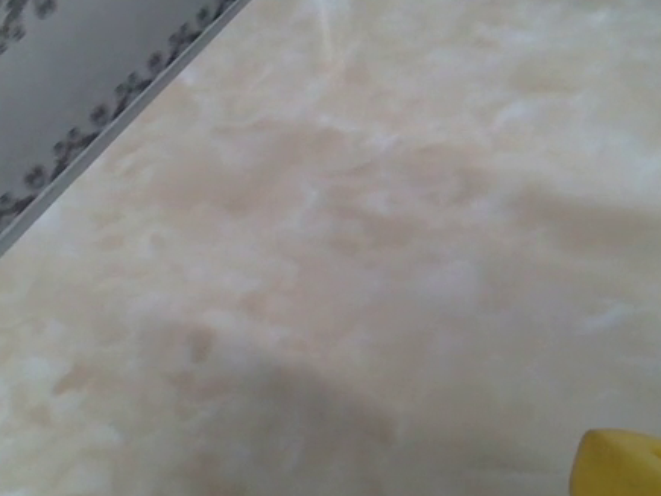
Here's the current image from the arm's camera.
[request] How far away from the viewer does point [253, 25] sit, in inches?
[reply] 13.5
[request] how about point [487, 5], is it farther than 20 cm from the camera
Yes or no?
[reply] yes
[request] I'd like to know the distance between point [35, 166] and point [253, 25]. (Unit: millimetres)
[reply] 152
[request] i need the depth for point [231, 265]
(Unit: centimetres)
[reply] 23.3
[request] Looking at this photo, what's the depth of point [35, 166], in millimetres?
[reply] 334
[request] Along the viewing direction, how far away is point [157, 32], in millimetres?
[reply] 392
